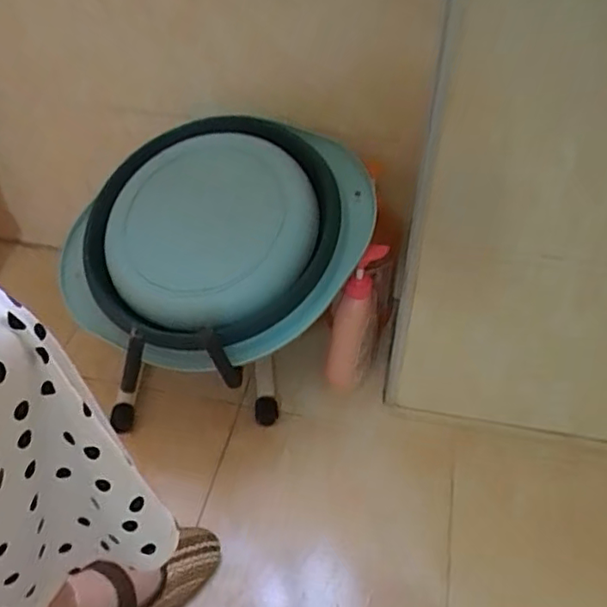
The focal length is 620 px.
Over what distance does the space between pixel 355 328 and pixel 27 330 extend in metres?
0.534

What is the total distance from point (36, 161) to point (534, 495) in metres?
0.876

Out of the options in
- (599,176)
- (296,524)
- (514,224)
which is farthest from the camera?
(296,524)

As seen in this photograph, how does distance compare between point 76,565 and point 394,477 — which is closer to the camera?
point 76,565

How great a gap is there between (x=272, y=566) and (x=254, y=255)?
0.364m

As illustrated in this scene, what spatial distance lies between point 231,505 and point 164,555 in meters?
0.298

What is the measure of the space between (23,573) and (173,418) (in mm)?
439

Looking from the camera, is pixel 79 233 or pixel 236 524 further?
pixel 79 233

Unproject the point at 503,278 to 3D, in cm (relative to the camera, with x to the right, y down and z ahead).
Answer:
(23.1, -2.8, 71.5)

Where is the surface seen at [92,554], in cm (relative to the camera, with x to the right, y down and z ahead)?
(-17.5, 20.8, 51.3)

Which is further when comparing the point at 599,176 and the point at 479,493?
the point at 479,493

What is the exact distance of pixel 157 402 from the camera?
0.904m

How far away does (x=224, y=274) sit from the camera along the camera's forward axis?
772mm

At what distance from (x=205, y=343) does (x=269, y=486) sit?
0.693ft

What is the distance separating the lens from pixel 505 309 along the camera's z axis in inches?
29.38

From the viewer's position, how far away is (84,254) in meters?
0.802

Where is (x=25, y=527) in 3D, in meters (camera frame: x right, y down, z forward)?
(-0.181, 0.146, 0.402)

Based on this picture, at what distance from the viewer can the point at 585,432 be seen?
815mm

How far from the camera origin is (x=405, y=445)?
0.801m

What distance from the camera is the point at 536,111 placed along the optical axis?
0.547 metres

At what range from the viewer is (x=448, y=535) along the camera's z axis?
0.712 meters

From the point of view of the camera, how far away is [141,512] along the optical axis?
0.430 meters

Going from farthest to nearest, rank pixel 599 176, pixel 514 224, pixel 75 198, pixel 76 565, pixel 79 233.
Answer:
pixel 75 198 → pixel 79 233 → pixel 514 224 → pixel 599 176 → pixel 76 565
